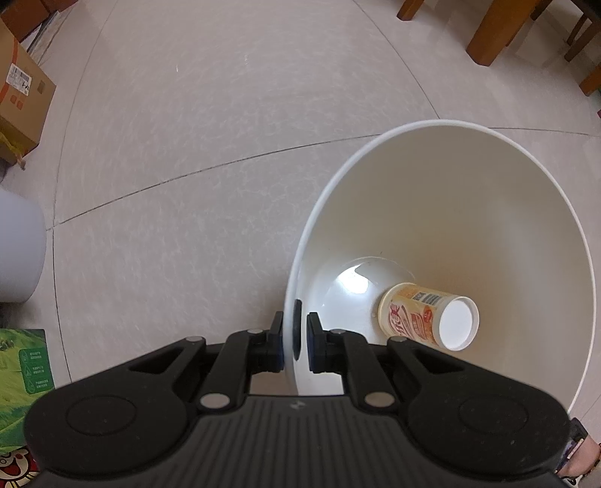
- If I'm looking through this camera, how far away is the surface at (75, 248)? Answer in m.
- Close to 0.366 m.
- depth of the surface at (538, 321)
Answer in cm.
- Looks like 17.3 cm.
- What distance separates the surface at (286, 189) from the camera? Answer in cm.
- Around 38.9 cm.
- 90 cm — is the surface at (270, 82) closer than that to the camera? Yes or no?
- yes
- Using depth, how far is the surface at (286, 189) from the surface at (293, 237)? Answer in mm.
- My estimate is 69 mm.
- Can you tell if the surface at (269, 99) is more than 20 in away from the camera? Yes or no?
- no
